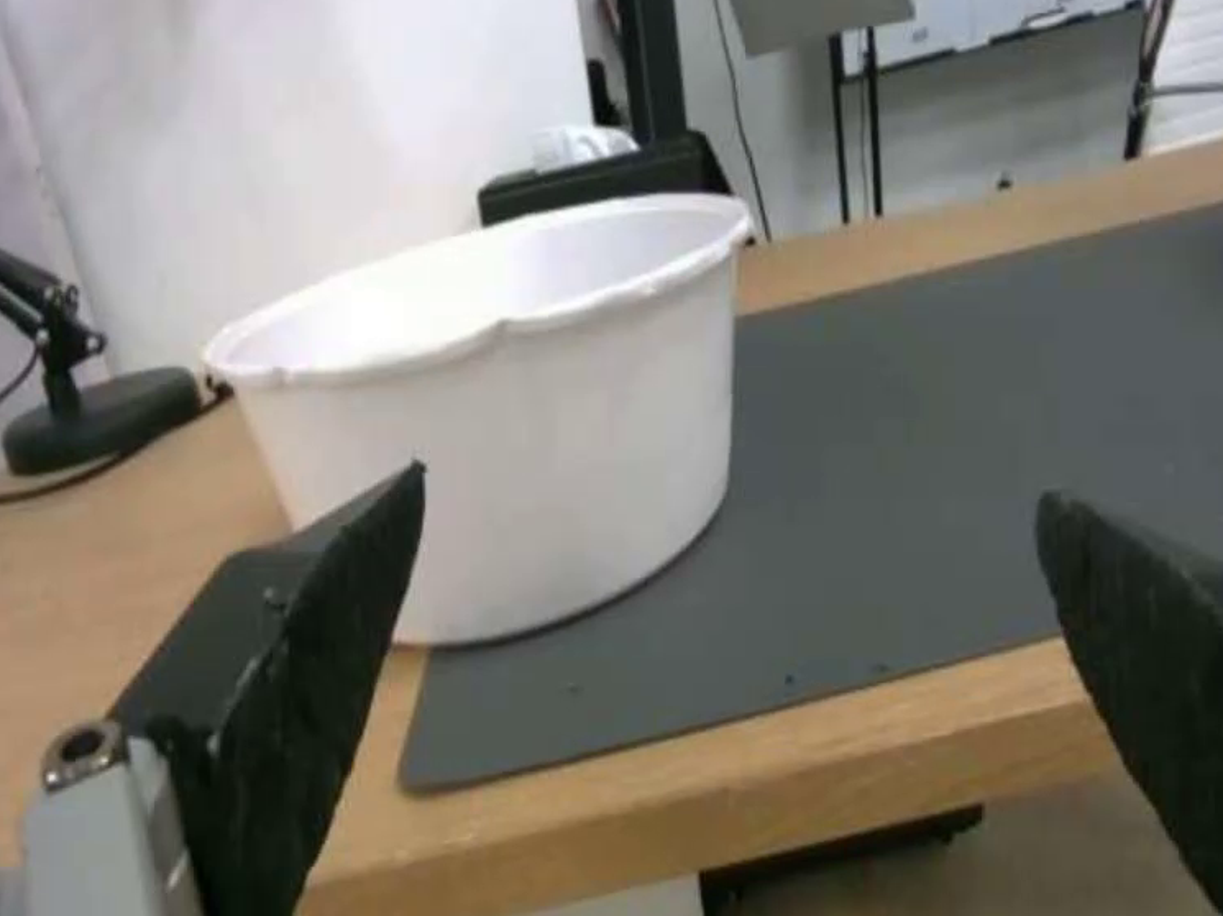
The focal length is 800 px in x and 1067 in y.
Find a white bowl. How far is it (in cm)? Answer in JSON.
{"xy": [544, 358], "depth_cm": 26.3}
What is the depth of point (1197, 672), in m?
0.090
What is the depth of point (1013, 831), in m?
1.263
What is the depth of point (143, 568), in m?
0.441
